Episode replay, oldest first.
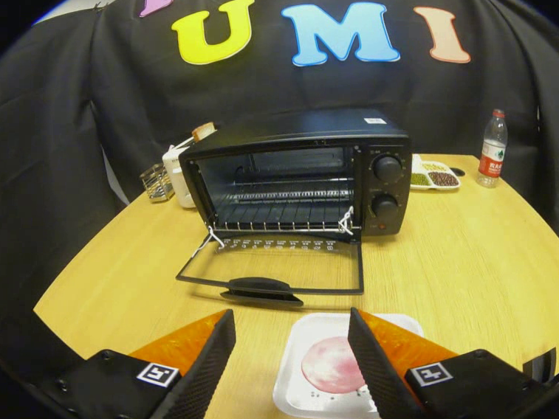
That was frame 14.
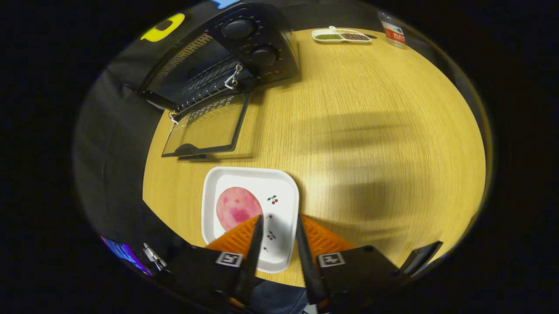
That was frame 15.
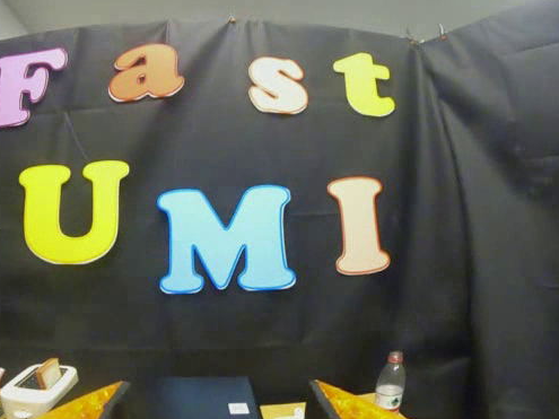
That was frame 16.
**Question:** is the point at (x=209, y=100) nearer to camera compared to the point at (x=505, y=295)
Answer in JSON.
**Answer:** {"result": false}

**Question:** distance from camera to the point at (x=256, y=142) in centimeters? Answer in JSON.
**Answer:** {"result_cm": 112.6}

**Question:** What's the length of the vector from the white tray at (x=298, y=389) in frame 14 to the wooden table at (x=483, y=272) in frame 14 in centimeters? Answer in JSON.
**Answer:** {"result_cm": 31.7}

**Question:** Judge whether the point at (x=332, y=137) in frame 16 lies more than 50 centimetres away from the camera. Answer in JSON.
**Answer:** {"result": true}

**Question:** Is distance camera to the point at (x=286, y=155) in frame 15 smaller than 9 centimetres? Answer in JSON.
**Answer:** {"result": false}

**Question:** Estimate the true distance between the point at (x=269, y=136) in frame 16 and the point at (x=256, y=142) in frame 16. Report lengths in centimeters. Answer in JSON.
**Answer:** {"result_cm": 5.0}

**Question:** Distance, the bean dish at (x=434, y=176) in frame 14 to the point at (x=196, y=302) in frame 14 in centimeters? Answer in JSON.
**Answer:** {"result_cm": 58.9}

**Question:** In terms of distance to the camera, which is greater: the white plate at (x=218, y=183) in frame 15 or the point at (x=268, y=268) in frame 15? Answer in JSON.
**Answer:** {"result": "white plate at (x=218, y=183) in frame 15"}

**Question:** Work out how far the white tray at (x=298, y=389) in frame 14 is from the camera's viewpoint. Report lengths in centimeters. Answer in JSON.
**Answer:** {"result_cm": 18.3}

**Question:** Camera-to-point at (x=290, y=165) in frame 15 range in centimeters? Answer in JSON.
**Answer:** {"result_cm": 17.7}

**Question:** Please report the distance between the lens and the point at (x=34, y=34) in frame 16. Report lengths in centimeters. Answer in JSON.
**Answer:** {"result_cm": 110.6}

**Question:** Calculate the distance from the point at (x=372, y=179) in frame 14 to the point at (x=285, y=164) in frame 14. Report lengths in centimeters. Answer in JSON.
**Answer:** {"result_cm": 30.6}

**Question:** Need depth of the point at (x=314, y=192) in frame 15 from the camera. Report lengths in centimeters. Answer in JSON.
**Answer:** {"result_cm": 15.9}

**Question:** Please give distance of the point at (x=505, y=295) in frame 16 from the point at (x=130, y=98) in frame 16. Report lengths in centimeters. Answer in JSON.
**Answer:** {"result_cm": 130.7}

